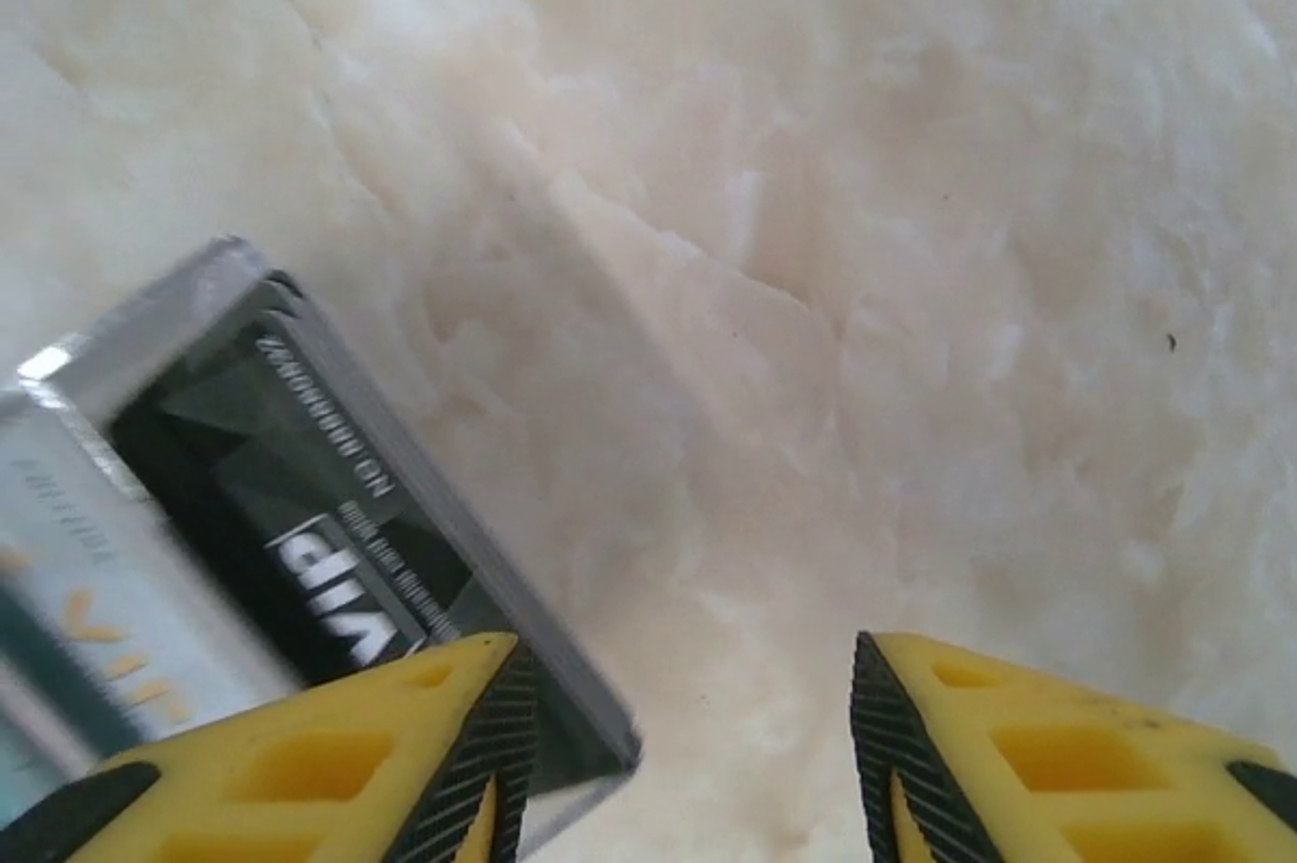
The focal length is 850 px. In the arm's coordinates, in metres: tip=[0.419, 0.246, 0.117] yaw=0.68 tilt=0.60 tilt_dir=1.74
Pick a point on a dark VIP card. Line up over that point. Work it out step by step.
Dark VIP card: pixel (305, 499)
Where the gripper would land: (545, 537)
Offset right in the image ≈ -0.045 m
Offset up in the image ≈ 0.016 m
Image right, in the arm's axes = (cos(yaw), sin(yaw)) = (cos(0.68), sin(0.68)) = (0.778, 0.629)
Image up, in the arm's axes = (-sin(yaw), cos(yaw)) = (-0.629, 0.778)
Move = offset right * image right + offset up * image up = -0.045 * (0.778, 0.629) + 0.016 * (-0.629, 0.778) = (-0.045, -0.016) m
Goal = tip + move = (0.419, 0.246) + (-0.045, -0.016) = (0.374, 0.230) m
Distance to move = sqrt((-0.045)^2 + (-0.016)^2) = 0.048 m
Lined up to begin with (within 0.02 m)? 0.048 >= 0.02, so no
